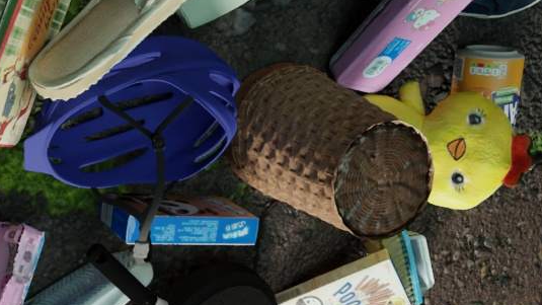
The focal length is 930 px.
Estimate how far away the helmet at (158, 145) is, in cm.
89.1
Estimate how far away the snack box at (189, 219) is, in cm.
99.9
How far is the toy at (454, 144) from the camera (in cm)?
106.6
